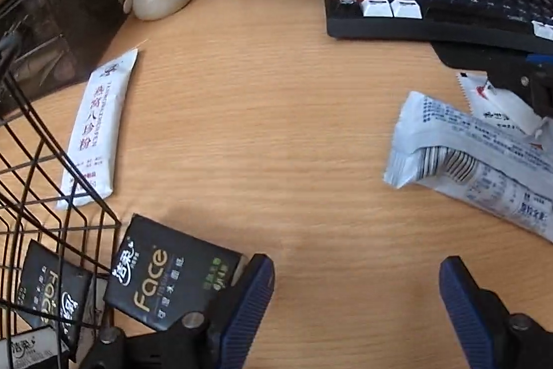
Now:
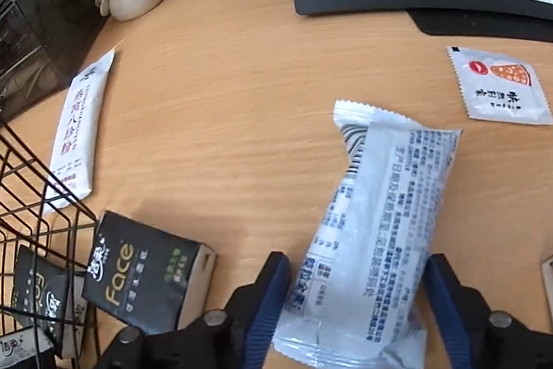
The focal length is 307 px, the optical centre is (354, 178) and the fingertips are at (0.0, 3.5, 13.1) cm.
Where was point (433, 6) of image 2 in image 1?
[455, 40]
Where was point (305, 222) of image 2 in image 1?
[339, 238]
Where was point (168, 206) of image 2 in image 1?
[200, 213]
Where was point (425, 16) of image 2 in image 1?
[447, 49]
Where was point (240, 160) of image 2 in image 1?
[274, 174]
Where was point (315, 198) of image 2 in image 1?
[349, 216]
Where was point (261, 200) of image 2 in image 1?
[296, 215]
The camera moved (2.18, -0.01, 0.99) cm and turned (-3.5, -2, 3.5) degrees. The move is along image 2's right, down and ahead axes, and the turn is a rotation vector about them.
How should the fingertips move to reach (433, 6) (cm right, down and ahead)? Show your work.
Match in image 1: (455, 40)
Lens distortion: large, but it has little effect on this depth
Corrected for the turn = (455, 40) rotated by (3.5, 2, -3.5) degrees = (461, 8)
Parallax in x = 461 - 433 = 28 px
Pixels from centre = 461 - 354 = 107 px
Depth = (focal length * move right - pixels from centre * move ahead) / parallax = (307 * 2.18 - 107 * 0.99) / 28 = (669.26 - 105.93) / 28 = 563.33 / 28 = 20.1 cm
Right of the camera ~ 6.0 cm
Down from the camera ~ -13.0 cm
Offset = (right, down, depth) - fingertips = (6.0, -13.0, 20.1) - (0.0, 3.5, 13.1) = (6.0, -16.5, 7.0) cm
Between the fingers? no
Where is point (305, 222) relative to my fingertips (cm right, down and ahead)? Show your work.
Match in image 1: (339, 238)
Lens distortion: small
Corrected for the turn = (339, 238) rotated by (3.5, 2, -3.5) degrees = (353, 219)
Parallax in x = 353 - 305 = 48 px
Pixels from centre = 353 - 354 = -1 px
Depth = (focal length * move right - pixels from centre * move ahead) / parallax = (307 * 2.18 - (-1) * 0.99) / 48 = (669.26 - (-0.99)) / 48 = 670.25 / 48 = 14.0 cm
Right of the camera = (x - centre x) * depth / focal length = (305 - 354) * 14.0 / 307 = -2.2 cm
Down from the camera = (y - centre y) * depth / focal length = (222 - 178) * 14.0 / 307 = 2.0 cm
Offset = (right, down, depth) - fingertips = (-2.2, 2.0, 14.0) - (0.0, 3.5, 13.1) = (-2.2, -1.5, 0.9) cm
Between the fingers? maybe
